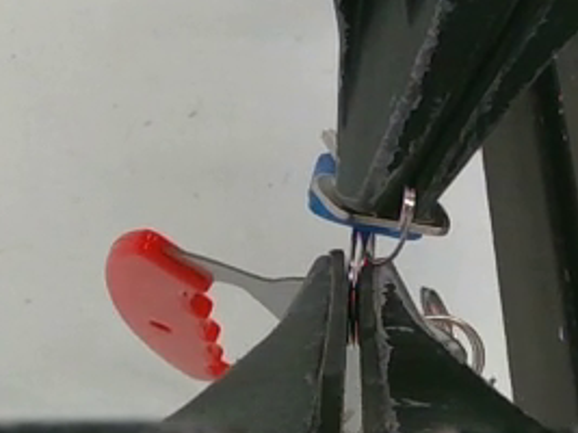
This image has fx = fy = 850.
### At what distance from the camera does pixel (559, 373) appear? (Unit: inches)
14.4 in

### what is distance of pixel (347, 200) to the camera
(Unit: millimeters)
146 mm

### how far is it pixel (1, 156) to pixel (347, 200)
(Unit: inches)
11.1 in

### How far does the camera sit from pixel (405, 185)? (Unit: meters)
0.139 m

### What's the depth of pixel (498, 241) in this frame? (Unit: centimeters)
39.0 cm

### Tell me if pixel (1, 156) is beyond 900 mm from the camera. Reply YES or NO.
NO

